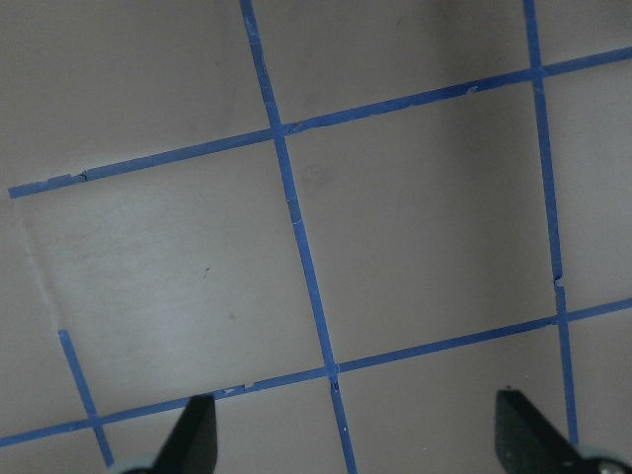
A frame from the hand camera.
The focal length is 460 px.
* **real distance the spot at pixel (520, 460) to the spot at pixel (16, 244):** 0.46 m
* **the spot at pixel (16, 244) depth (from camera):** 0.43 m
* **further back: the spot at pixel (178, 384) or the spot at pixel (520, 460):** the spot at pixel (178, 384)
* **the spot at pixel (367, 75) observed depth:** 0.41 m
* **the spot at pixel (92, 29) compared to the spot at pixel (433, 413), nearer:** the spot at pixel (92, 29)
